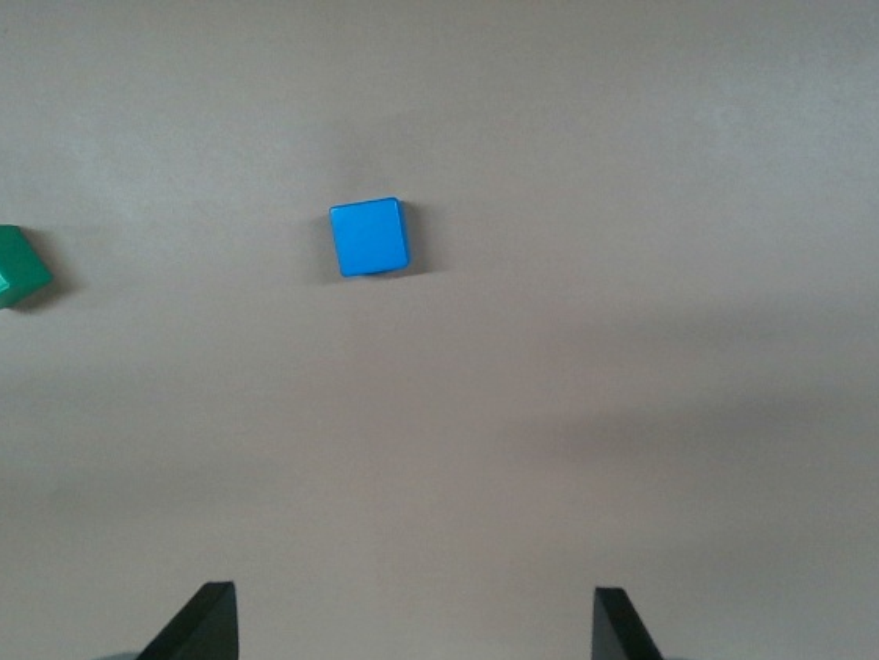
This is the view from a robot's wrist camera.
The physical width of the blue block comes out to 5.1 centimetres.
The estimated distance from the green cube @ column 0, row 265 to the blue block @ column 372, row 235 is 26.6 centimetres.
